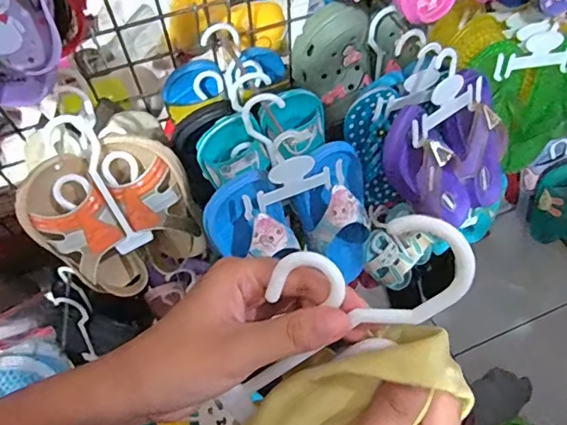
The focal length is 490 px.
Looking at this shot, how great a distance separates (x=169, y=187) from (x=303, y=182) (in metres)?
0.154

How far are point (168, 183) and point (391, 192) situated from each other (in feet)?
0.927

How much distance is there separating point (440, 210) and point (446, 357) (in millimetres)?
392

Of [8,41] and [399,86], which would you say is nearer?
[8,41]

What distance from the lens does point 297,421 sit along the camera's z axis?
0.790ft

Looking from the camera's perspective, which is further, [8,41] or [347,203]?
[347,203]

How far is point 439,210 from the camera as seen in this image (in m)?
0.580

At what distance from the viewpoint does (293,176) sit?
496 millimetres

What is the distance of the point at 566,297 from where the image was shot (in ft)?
3.460

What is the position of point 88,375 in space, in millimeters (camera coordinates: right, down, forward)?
(-94, 79, 241)

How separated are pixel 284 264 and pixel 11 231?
0.641 m

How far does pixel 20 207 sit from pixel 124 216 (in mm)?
99

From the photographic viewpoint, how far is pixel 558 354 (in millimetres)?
994

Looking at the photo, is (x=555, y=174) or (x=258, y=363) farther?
(x=555, y=174)

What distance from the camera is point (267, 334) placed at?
0.226 metres

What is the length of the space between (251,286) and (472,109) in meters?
0.415

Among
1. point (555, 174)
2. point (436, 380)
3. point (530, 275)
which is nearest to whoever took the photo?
point (436, 380)

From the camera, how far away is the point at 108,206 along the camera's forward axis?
21.12 inches

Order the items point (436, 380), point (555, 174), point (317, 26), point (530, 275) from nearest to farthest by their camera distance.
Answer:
point (436, 380)
point (317, 26)
point (555, 174)
point (530, 275)

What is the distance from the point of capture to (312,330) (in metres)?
0.225

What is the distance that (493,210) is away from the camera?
874 mm

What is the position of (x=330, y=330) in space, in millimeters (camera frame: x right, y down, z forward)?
(22, 55, 225)

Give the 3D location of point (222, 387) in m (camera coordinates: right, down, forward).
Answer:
(-0.029, 0.082, 0.231)
